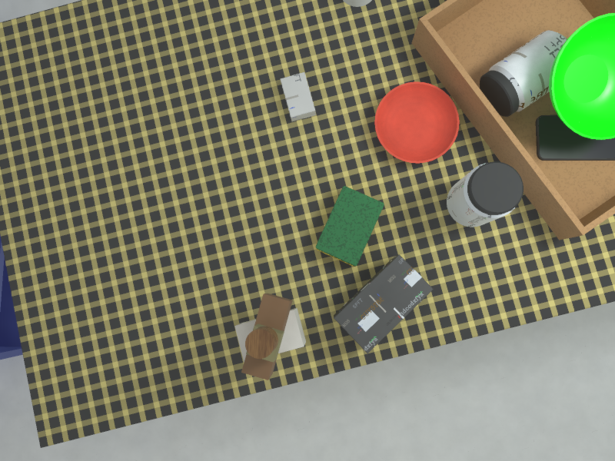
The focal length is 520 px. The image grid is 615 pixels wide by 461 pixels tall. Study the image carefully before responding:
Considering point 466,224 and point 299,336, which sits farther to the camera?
point 466,224

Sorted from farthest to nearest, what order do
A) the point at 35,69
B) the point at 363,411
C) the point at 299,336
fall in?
the point at 363,411
the point at 35,69
the point at 299,336

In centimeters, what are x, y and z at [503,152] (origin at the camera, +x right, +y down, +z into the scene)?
(29.0, -11.5, 76.5)

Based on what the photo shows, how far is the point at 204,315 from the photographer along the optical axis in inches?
31.19

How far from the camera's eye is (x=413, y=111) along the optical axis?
2.641 feet

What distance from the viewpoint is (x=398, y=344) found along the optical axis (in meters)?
0.77

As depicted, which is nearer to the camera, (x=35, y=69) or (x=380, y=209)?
(x=380, y=209)

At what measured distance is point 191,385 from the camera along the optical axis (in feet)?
2.57

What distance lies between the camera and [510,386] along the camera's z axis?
1396 mm

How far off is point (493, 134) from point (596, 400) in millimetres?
994

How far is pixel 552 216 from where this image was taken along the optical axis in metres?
0.75

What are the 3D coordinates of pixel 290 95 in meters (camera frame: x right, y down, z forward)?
(-0.025, -0.208, 0.798)

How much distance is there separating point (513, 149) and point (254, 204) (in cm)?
38.7

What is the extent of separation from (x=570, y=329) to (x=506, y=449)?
1.192 feet

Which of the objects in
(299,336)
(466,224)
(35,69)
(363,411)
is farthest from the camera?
(363,411)

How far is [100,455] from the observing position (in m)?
1.43

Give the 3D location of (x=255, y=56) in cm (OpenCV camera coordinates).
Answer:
(-8.3, -28.0, 83.2)

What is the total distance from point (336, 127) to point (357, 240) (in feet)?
0.61

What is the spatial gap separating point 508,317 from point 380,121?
351 millimetres

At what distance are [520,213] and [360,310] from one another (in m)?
0.29

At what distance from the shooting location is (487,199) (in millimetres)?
661

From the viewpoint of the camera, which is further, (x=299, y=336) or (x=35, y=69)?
(x=35, y=69)

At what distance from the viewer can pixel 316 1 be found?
83.6 centimetres
